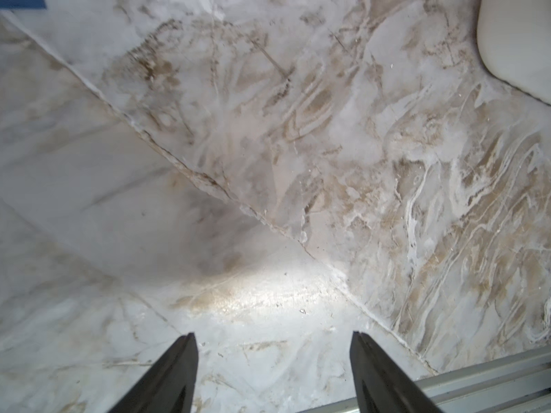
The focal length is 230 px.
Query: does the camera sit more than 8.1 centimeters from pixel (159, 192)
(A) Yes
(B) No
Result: A
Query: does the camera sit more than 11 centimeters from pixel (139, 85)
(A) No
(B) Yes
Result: B
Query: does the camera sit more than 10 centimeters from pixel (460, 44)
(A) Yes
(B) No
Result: A
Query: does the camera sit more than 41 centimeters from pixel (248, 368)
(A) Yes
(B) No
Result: B
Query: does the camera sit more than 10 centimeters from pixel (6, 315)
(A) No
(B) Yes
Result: B
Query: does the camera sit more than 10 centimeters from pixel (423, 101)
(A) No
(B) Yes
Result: B
